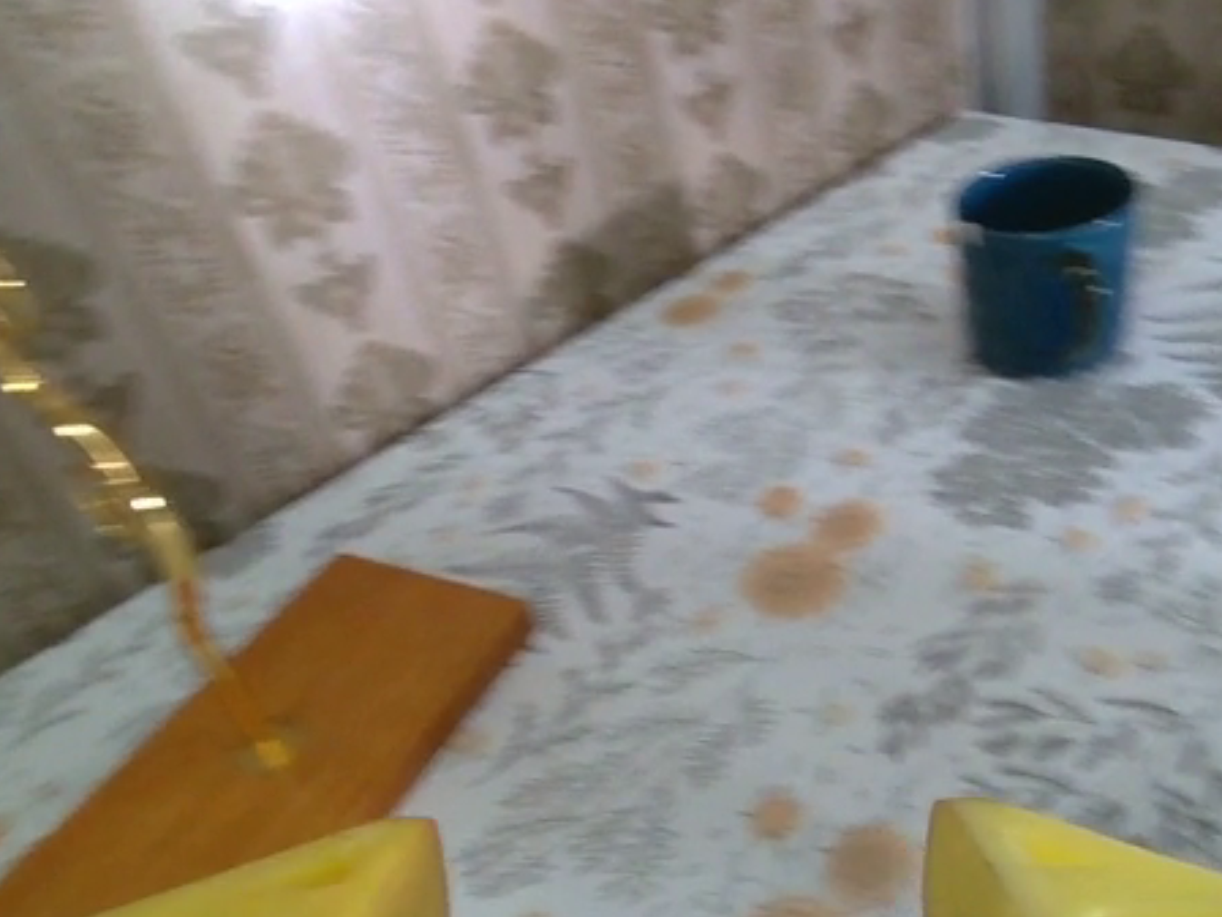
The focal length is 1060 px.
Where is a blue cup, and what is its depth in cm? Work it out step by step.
Pixel: (1041, 333)
Endpoints: (1046, 159), (1046, 374)
Size in pixels = 374 - 159 = 215 px
Physical size: about 11.5 cm
Depth = focal length * physical size / size in pixels = 1060 * 11.5 / 215 = 56.7 cm
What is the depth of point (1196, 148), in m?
0.715
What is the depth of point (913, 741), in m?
0.386
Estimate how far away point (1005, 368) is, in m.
0.548
